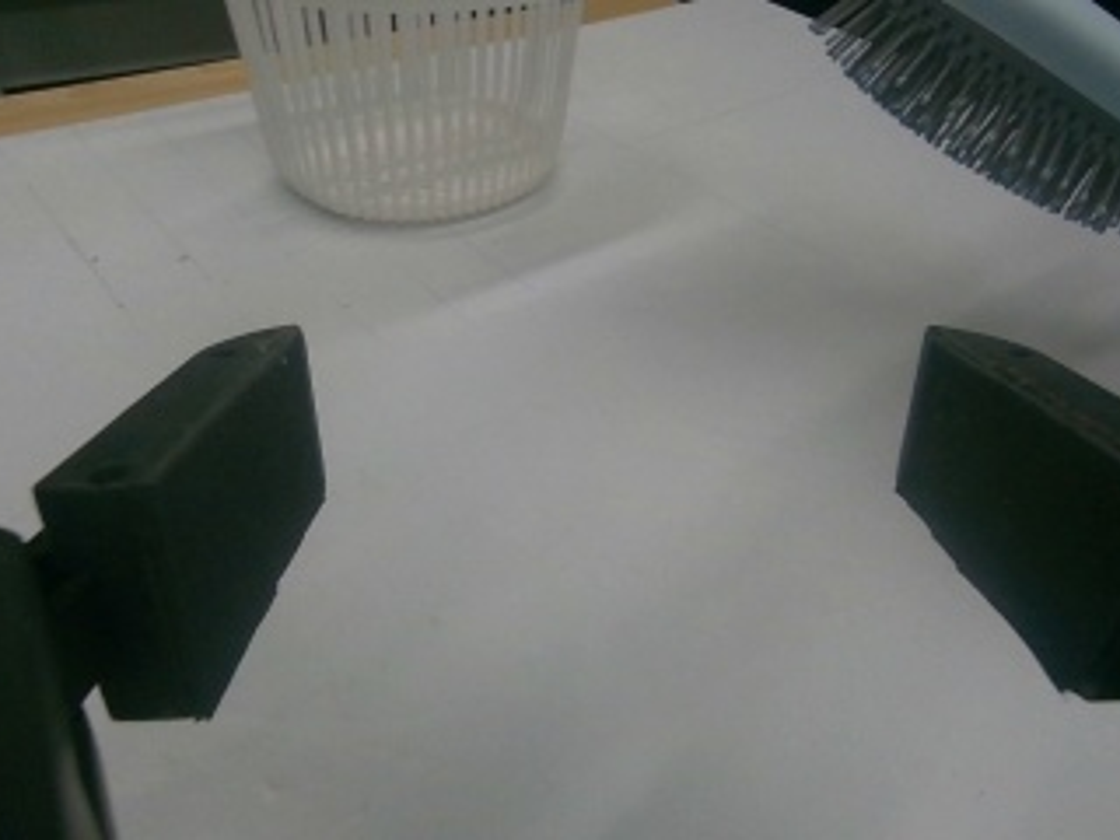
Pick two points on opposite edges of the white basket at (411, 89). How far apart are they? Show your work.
Physical size ≈ 12.0 cm
Opposite edges: (257, 110), (565, 110)
Size in pixels = 565 - 257 = 308 px
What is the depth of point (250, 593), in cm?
8.6
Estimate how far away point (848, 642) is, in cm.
18.8
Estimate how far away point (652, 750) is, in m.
0.163
